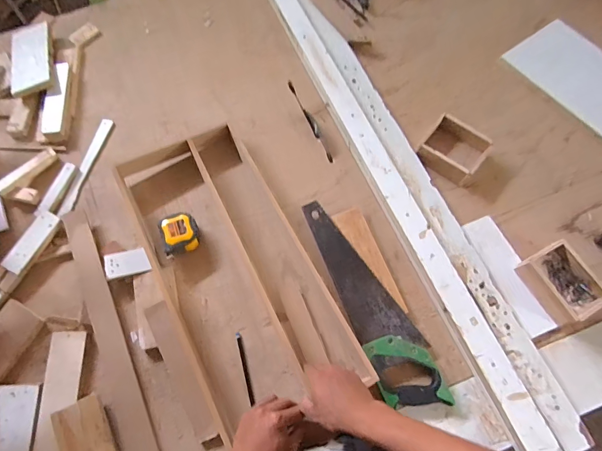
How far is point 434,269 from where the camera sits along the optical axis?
0.694 metres

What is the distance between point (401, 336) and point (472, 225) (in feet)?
0.893

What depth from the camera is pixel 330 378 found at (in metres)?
0.551

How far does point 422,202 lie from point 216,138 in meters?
0.459

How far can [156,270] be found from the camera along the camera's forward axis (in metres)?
0.643

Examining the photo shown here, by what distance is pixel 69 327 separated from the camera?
643 millimetres

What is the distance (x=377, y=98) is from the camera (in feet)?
2.826

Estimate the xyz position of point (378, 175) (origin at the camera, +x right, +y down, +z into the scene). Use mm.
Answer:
(157, -102, 771)

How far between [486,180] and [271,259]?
18.90 inches

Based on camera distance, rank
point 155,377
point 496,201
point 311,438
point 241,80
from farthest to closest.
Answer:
1. point 241,80
2. point 496,201
3. point 155,377
4. point 311,438

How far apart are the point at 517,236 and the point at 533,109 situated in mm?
301

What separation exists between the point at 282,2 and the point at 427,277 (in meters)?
0.773

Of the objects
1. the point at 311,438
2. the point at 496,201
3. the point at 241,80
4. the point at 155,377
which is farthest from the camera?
the point at 241,80

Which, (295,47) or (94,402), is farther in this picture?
(295,47)

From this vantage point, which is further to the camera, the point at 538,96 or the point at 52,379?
the point at 538,96

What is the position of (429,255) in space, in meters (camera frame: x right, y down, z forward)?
(0.241, 0.059, 0.705)

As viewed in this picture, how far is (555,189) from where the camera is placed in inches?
32.16

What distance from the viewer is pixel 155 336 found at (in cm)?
63.5

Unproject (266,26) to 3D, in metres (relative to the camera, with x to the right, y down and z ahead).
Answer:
(-0.094, -0.512, 0.943)

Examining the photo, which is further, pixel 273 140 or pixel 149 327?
pixel 273 140

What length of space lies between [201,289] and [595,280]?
73.3 centimetres

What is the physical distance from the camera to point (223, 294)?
70.4 cm

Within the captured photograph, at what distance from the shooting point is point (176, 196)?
77.3 centimetres
